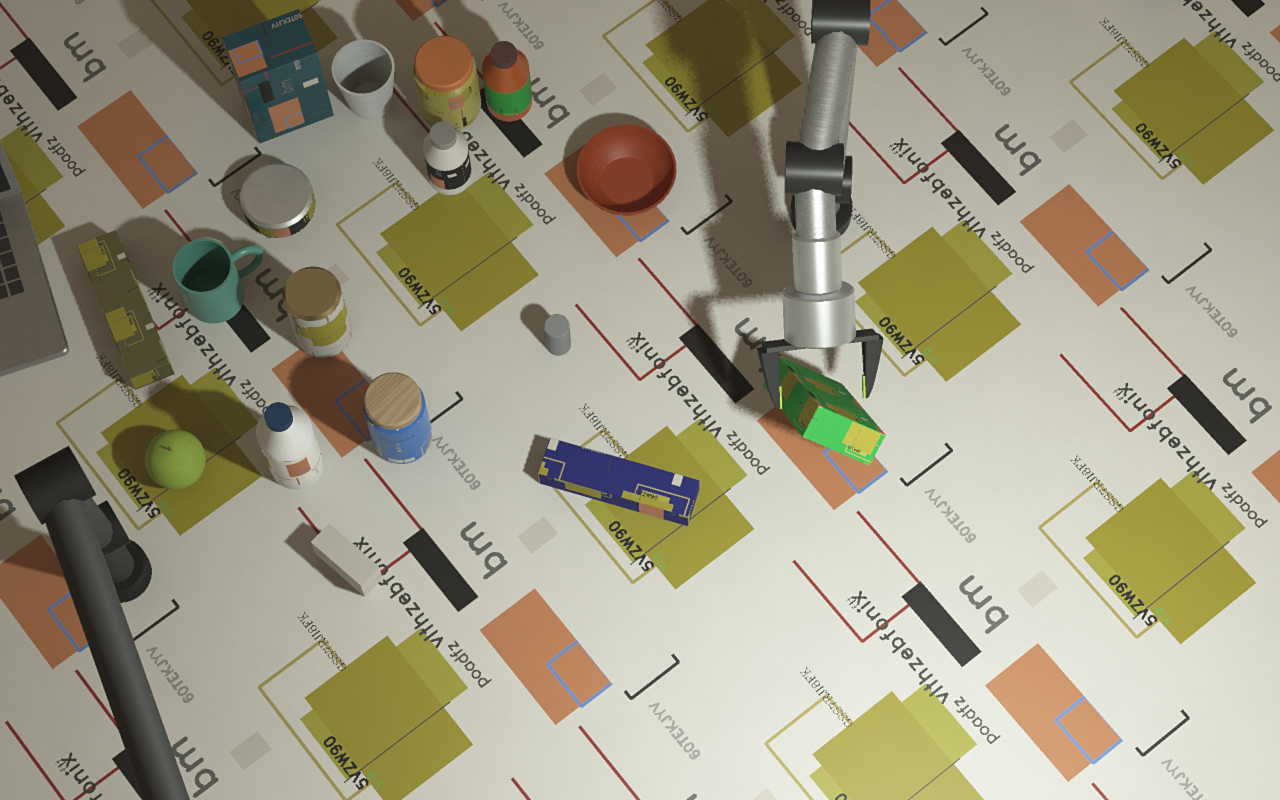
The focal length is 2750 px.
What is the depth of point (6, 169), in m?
3.21
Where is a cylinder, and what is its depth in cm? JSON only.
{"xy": [557, 334], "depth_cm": 312.2}
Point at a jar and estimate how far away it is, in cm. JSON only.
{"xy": [447, 82], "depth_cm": 317.0}
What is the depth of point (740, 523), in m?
3.10
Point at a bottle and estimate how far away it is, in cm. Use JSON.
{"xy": [507, 82], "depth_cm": 319.6}
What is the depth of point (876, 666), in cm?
304.2
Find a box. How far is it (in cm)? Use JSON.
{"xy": [827, 412], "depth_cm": 286.8}
